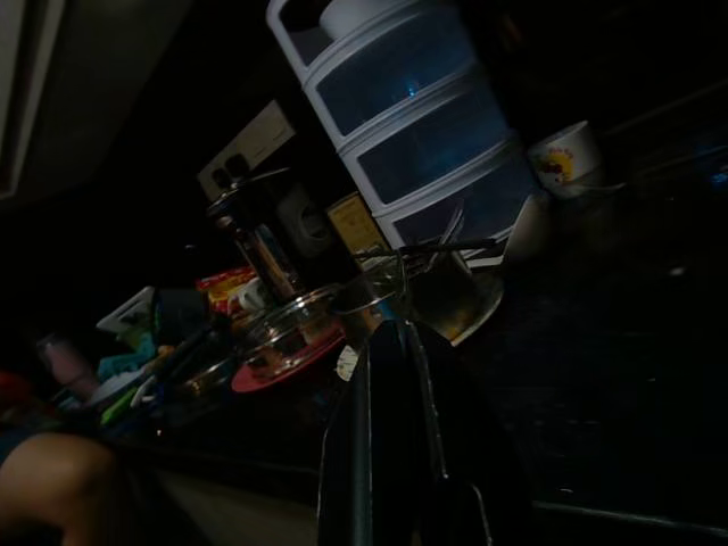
(1) Distance between the spot at (322, 248) and the small white printed cup at (567, 154) please
Measure in millimeters.
Solution: 418 mm
(2) Distance between the spot at (224, 149) and the spot at (530, 379) please
Measure in millimeters.
Solution: 960 mm
(3) Distance between the spot at (141, 85) and the spot at (56, 130) please
Measure in millimeters.
Solution: 218 mm
